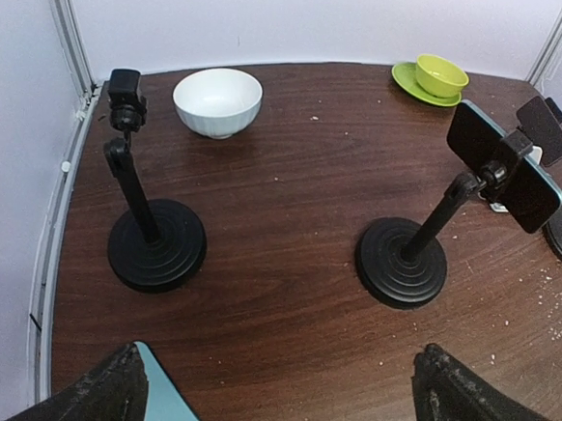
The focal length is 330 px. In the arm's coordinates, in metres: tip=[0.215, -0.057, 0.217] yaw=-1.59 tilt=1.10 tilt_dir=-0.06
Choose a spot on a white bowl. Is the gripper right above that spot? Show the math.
White bowl: at (217, 101)
Spot straight below the gripper: (264, 400)
Gap right in the image ≈ -0.081 m
Gap up in the image ≈ 0.379 m
Image right, in the arm's axes = (cos(yaw), sin(yaw)) = (cos(-1.59), sin(-1.59)) = (-0.019, -1.000)
Image up, in the arm's axes = (-sin(yaw), cos(yaw)) = (1.000, -0.019)
Move = gap right * image right + gap up * image up = -0.081 * (-0.019, -1.000) + 0.379 * (1.000, -0.019) = (0.381, 0.074) m
Target = tip + move = (0.215, -0.057) + (0.381, 0.074) = (0.596, 0.017) m
Length of the move = sqrt(0.381^2 + 0.074^2) = 0.388 m
Lined up (within 0.02 m)? 0.388 >= 0.02, so no
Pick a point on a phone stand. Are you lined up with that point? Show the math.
Phone stand: at (157, 239)
Spot straight below the gripper: (264, 400)
Gap right in the image ≈ -0.117 m
Gap up in the image ≈ 0.152 m
Image right, in the arm's axes = (cos(yaw), sin(yaw)) = (cos(-1.59), sin(-1.59)) = (-0.019, -1.000)
Image up, in the arm's axes = (-sin(yaw), cos(yaw)) = (1.000, -0.019)
Move = gap right * image right + gap up * image up = -0.117 * (-0.019, -1.000) + 0.152 * (1.000, -0.019) = (0.154, 0.114) m
Target = tip + move = (0.215, -0.057) + (0.154, 0.114) = (0.369, 0.057) m
Length of the move = sqrt(0.154^2 + 0.114^2) = 0.192 m
Lined up (within 0.02 m)? 0.192 >= 0.02, so no
